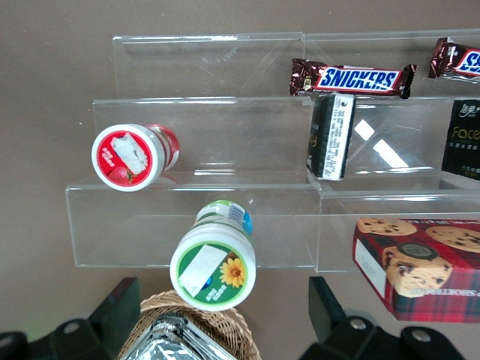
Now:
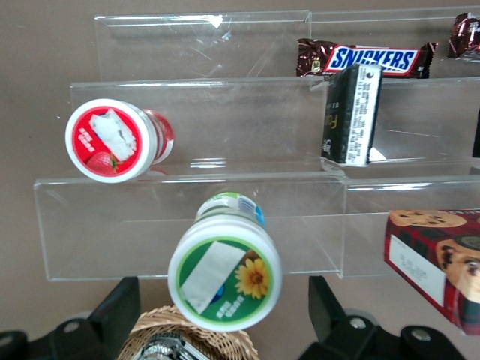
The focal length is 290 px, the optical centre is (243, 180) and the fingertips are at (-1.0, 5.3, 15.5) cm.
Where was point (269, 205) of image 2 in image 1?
[257, 211]
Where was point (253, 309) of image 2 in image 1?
[233, 295]
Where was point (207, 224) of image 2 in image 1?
[199, 231]
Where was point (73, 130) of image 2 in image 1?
[97, 149]
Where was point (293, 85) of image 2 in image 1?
[284, 104]
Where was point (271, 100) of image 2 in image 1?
[265, 117]
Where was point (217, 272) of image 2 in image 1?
[206, 267]
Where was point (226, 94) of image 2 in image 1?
[225, 111]
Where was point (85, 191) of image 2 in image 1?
[107, 196]
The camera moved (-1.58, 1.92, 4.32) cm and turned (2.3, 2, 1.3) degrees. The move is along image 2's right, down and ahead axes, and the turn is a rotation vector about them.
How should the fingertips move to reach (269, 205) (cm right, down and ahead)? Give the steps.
In image 1: (257, 211)
Lens distortion: small
Corrected for the turn = (257, 211) rotated by (-2.3, -2, -1.3) degrees = (248, 223)
Disparity in x = 248 - 269 = -21 px
Pixels from centre = 248 - 243 = 5 px
Depth = (focal length * move right - pixels from centre * move ahead) / disparity = (290 * (-1.58) - 5 * 4.32) / (-21) = (-458.2 - 21.6) / (-21) = -479.8 / (-21) = 22.8 cm
Right of the camera = (x - centre x) * depth / focal length = (269 - 243) * 22.8 / 290 = 2.0 cm
Down from the camera = (y - centre y) * depth / focal length = (205 - 180) * 22.8 / 290 = 2.0 cm
Offset = (right, down, depth) - fingertips = (2.0, 2.0, 22.8) - (-1.0, 5.3, 15.5) = (3.0, -3.3, 7.3) cm
Would closing now pinch that exact spot? no
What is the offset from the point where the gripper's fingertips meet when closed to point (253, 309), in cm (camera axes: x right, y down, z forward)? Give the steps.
In image 1: (233, 295)
Lens distortion: small
Corrected for the turn = (233, 295) rotated by (-2.3, -2, -1.3) degrees = (225, 309)
Disparity in x = 225 - 253 = -28 px
Pixels from centre = 225 - 243 = -18 px
Depth = (focal length * move right - pixels from centre * move ahead) / disparity = (290 * (-1.58) - (-18) * 4.32) / (-28) = (-458.2 - (-77.76)) / (-28) = -380.44 / (-28) = 13.6 cm
Right of the camera = (x - centre x) * depth / focal length = (253 - 243) * 13.6 / 290 = 0.5 cm
Down from the camera = (y - centre y) * depth / focal length = (309 - 180) * 13.6 / 290 = 6.0 cm
Offset = (right, down, depth) - fingertips = (0.5, 6.0, 13.6) - (-1.0, 5.3, 15.5) = (1.5, 0.7, -1.9) cm
Would closing now pinch that exact spot? yes
